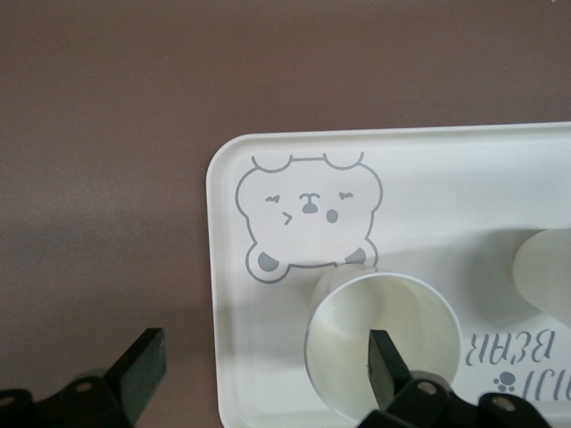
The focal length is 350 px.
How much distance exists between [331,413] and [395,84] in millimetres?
241

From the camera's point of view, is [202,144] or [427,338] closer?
[427,338]

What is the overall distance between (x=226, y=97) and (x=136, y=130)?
0.223 feet

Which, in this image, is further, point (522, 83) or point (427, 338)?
point (522, 83)

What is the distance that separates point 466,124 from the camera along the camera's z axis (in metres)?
0.245

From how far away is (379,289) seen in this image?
245mm

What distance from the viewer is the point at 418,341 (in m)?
0.207

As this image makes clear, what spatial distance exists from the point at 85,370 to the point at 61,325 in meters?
0.038

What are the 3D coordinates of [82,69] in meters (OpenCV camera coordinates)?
(-0.146, -0.105, 0.244)

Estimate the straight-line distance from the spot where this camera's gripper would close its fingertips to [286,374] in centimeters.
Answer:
9.8

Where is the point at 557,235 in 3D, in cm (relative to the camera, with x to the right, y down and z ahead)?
(17.1, 1.1, 21.8)

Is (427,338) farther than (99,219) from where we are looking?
No

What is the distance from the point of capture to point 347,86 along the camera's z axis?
244 mm

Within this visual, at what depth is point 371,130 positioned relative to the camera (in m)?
0.233

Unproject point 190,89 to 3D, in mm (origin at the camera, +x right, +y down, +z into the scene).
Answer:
(-69, -91, 244)

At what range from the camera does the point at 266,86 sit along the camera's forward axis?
0.244 metres

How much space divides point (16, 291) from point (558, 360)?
399 mm

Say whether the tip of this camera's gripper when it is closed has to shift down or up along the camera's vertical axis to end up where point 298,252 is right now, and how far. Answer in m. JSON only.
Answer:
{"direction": "up", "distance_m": 0.037}

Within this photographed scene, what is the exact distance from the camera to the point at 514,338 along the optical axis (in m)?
0.249

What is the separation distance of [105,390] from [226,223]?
0.149 metres

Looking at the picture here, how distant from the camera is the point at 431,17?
0.243 meters

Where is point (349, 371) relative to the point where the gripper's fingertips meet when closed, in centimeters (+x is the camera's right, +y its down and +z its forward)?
(4.8, 3.3, 5.0)

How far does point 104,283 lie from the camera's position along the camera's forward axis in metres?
0.250

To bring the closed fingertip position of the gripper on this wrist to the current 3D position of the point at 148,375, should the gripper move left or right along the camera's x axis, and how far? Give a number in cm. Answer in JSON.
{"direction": "left", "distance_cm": 4.4}

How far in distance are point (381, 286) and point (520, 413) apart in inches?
6.00
